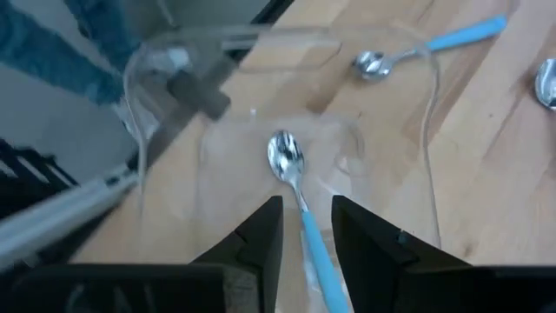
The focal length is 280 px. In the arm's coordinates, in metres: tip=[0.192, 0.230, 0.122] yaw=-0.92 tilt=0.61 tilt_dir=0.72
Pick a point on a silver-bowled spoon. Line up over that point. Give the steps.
Silver-bowled spoon: at (287, 160)
Where the gripper would land: (299, 218)
Offset right in the picture ≈ -0.009 m
Offset up in the picture ≈ 0.049 m
Picture right, in the arm's axes = (cos(yaw), sin(yaw)) = (cos(-0.92), sin(-0.92)) = (0.606, -0.796)
Picture up, in the arm's axes = (-sin(yaw), cos(yaw)) = (0.796, 0.606)
Move = offset right * picture right + offset up * picture up = -0.009 * (0.606, -0.796) + 0.049 * (0.796, 0.606) = (0.034, 0.037) m
Goal = tip + move = (0.192, 0.230) + (0.034, 0.037) = (0.226, 0.267) m
Distance to move = sqrt(0.034^2 + 0.037^2) = 0.050 m
Lined up before the move (within 0.02 m)? 0.050 >= 0.02, so no
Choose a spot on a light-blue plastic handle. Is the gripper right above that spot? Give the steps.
Light-blue plastic handle: at (481, 30)
Where the gripper would land: (299, 218)
Offset right in the picture ≈ 0.180 m
Offset up in the picture ≈ 0.177 m
Picture right, in the arm's axes = (cos(yaw), sin(yaw)) = (cos(-0.92), sin(-0.92)) = (0.606, -0.796)
Picture up, in the arm's axes = (-sin(yaw), cos(yaw)) = (0.796, 0.606)
Move = offset right * picture right + offset up * picture up = 0.180 * (0.606, -0.796) + 0.177 * (0.796, 0.606) = (0.250, -0.036) m
Goal = tip + move = (0.192, 0.230) + (0.250, -0.036) = (0.442, 0.194) m
Distance to move = sqrt(0.250^2 + (-0.036)^2) = 0.253 m
Lined up (within 0.02 m)? 0.253 >= 0.02, so no
